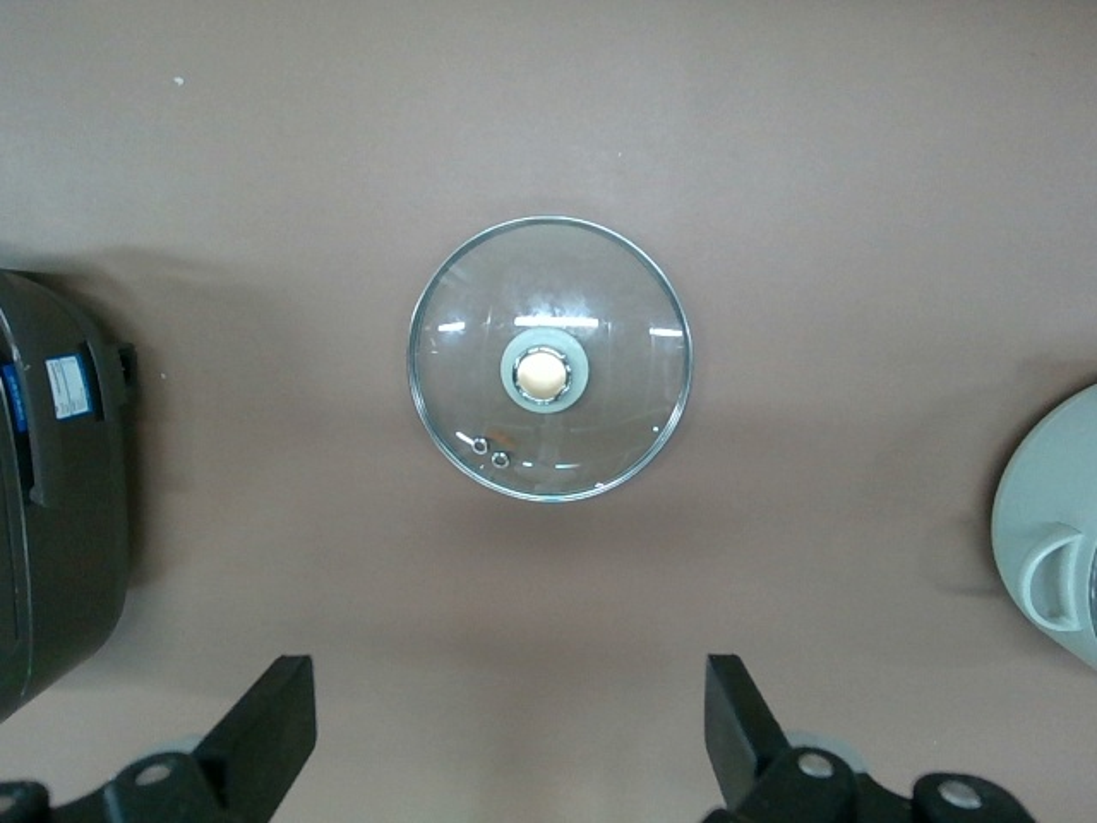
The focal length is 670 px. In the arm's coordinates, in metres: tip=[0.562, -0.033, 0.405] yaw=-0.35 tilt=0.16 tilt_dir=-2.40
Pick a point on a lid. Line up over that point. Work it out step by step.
Lid: pixel (551, 350)
Spot straight below the gripper: (575, 388)
Gap right in the picture ≈ -0.019 m
Gap up in the picture ≈ 0.030 m
Picture right, in the arm's axes = (cos(yaw), sin(yaw)) = (cos(-0.35), sin(-0.35)) = (0.939, -0.343)
Picture up, in the arm's axes = (-sin(yaw), cos(yaw)) = (0.343, 0.939)
Move = gap right × picture right + gap up × picture up = -0.019 × (0.939, -0.343) + 0.030 × (0.343, 0.939) = (-0.008, 0.035) m
Goal = tip + move = (0.562, -0.033) + (-0.008, 0.035) = (0.554, 0.002) m
Length of the move = √((-0.008)² + 0.035²) = 0.036 m
Lined up before the move (within 0.02 m)? 0.036 ≥ 0.02, so no
